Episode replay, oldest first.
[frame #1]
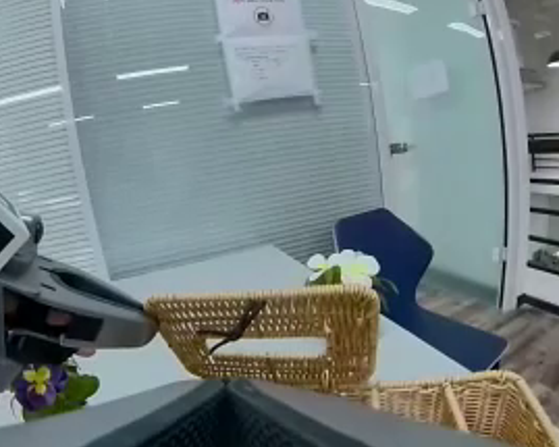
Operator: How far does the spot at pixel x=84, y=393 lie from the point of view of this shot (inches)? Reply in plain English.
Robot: Its depth is about 10.3 inches.
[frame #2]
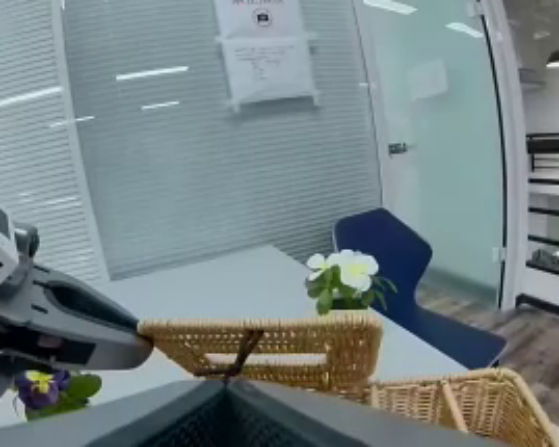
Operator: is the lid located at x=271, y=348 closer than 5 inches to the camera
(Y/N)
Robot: N
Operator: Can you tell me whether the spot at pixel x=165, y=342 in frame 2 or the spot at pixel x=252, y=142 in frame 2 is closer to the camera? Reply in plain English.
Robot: The spot at pixel x=165, y=342 in frame 2 is nearer the lens.
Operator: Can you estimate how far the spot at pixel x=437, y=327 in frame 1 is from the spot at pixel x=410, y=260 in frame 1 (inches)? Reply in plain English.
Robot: Somewhere around 9.9 inches.
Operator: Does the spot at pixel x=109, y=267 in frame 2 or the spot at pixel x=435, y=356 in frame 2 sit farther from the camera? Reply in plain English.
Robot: It would be the spot at pixel x=109, y=267 in frame 2.
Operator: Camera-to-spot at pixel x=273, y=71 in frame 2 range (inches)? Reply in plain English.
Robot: Estimated at 41.0 inches.
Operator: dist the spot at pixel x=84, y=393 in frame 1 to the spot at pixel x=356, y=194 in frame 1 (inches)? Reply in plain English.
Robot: Approximately 44.4 inches.
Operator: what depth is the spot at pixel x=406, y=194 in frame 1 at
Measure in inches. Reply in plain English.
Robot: Roughly 88.7 inches.
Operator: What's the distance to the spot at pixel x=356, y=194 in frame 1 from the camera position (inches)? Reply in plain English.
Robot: Depth: 48.5 inches.
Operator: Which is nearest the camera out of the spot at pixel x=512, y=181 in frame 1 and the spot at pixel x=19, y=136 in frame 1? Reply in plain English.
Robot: It's the spot at pixel x=19, y=136 in frame 1.
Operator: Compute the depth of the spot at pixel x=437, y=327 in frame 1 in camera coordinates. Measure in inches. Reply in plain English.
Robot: Roughly 41.1 inches from the viewpoint.
